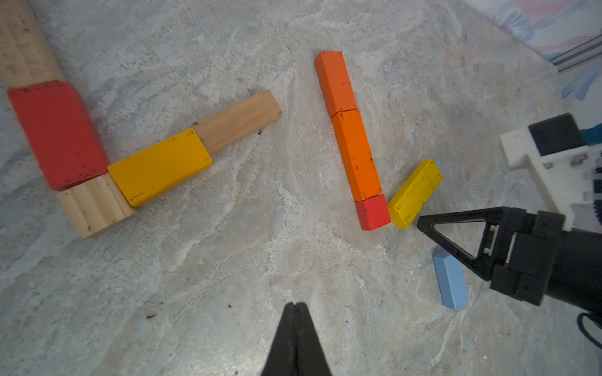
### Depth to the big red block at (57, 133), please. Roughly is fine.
Around 5 inches

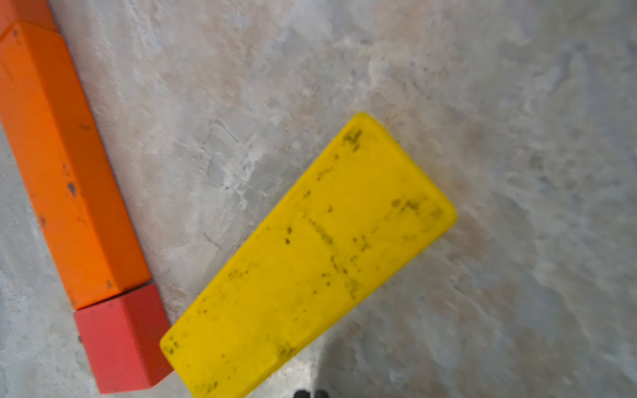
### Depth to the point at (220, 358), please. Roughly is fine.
Around 4 inches

